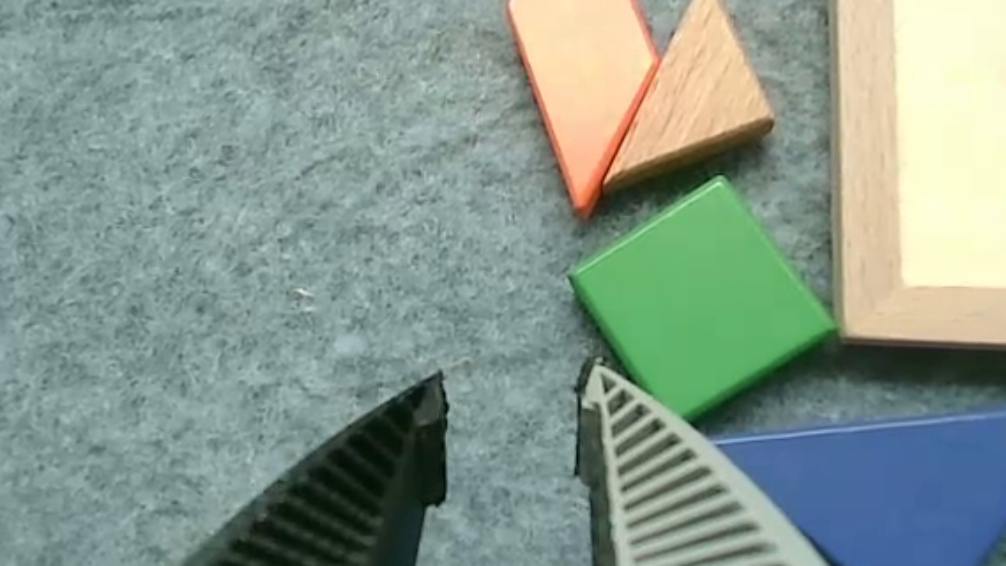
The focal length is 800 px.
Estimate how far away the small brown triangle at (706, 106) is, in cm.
15.2
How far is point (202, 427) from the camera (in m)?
0.17
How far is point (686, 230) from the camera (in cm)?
14.9
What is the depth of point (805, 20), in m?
0.16
